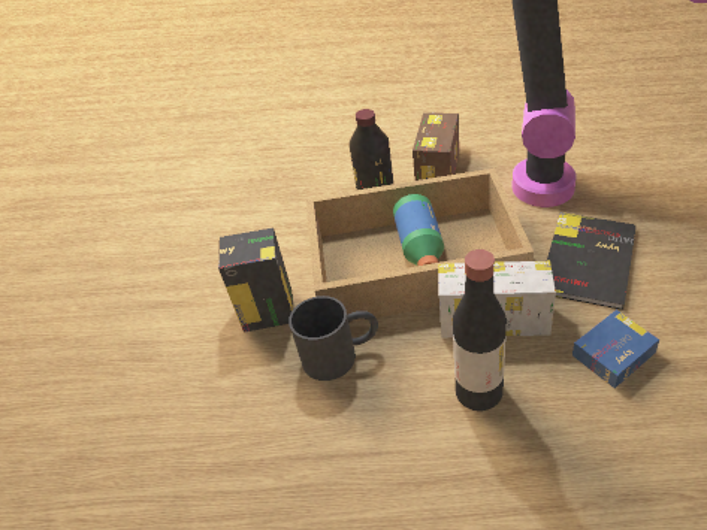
* **the bottle near x=369, y=153/the mug near x=331, y=348 farther from lens:** the bottle
* **which farther the point at x=263, y=297 vs the point at x=320, y=218:** the point at x=320, y=218
* **nearest to cam (the point at x=338, y=345|the point at x=423, y=211):** the point at x=338, y=345
* **nearest pick (the book near x=592, y=260, the point at x=474, y=332):** the point at x=474, y=332
* **the mug near x=331, y=348 to the book near x=592, y=260 dist:** 41.1 cm
* **farther item, the point at x=573, y=130 vs the point at x=323, y=97:** the point at x=323, y=97
